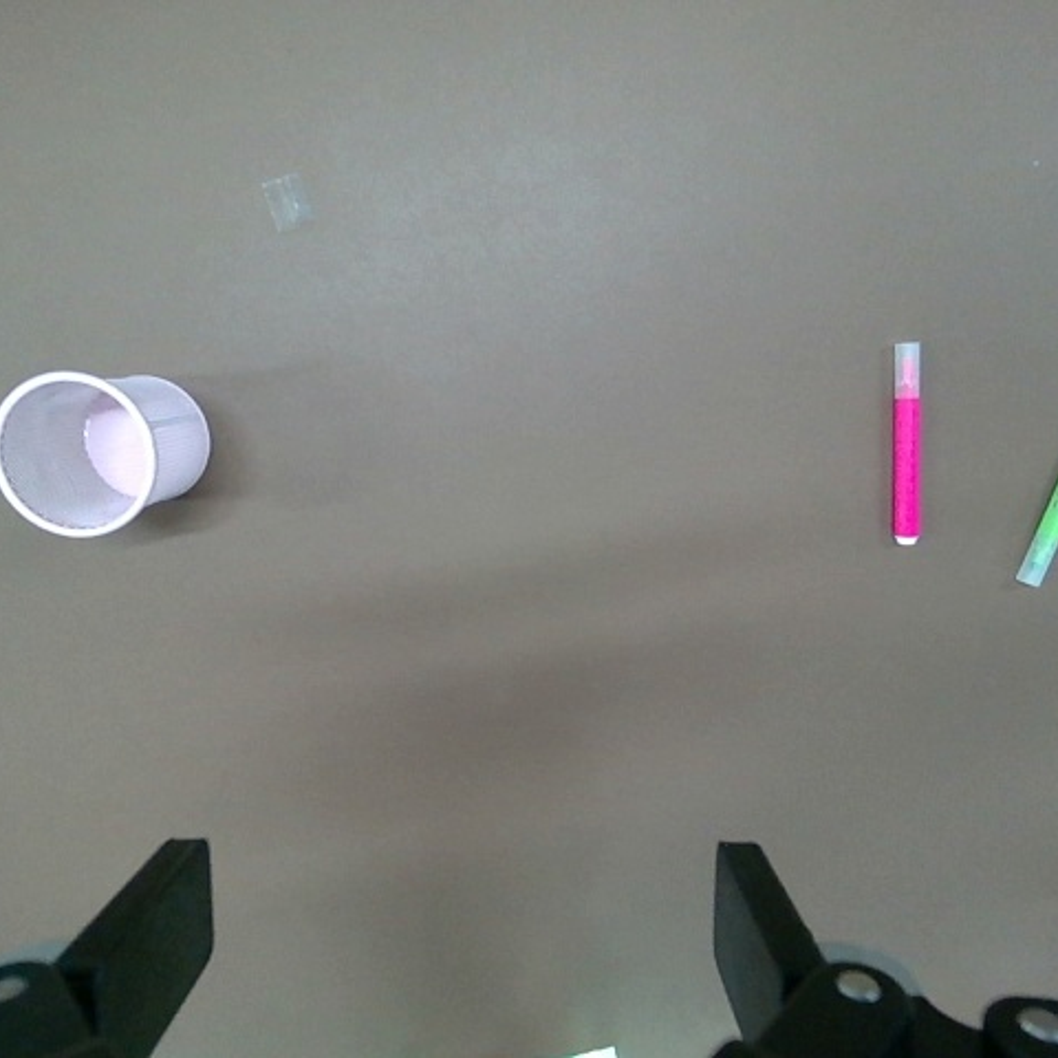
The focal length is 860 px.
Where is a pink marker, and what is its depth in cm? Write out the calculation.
Location: (907, 351)
Edge pixels: (907, 342), (907, 545)
Span in pixels = 545 - 342 = 203 px
Real span ≈ 13.2 cm
Depth = focal length × real span / span in pixels = 860 × 13.2 / 203 = 55.9 cm
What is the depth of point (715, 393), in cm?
55.3
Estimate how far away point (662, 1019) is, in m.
0.647
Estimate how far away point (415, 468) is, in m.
0.561
